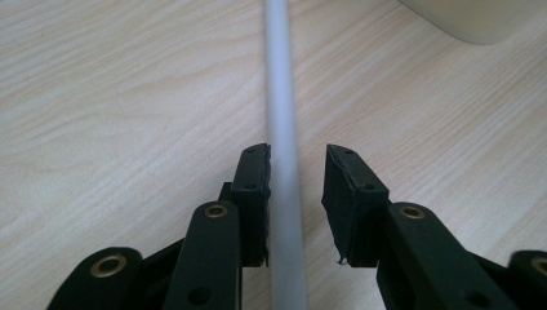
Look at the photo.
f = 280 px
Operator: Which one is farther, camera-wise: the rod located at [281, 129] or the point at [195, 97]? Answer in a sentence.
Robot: Given the rod located at [281, 129] and the point at [195, 97], the farther one from the lens is the point at [195, 97].
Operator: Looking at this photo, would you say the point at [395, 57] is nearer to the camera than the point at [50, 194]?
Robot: no
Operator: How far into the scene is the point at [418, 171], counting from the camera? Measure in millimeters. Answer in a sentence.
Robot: The camera is separated from the point at [418, 171] by 123mm.
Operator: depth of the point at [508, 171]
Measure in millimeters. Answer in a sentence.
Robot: The depth of the point at [508, 171] is 125mm.
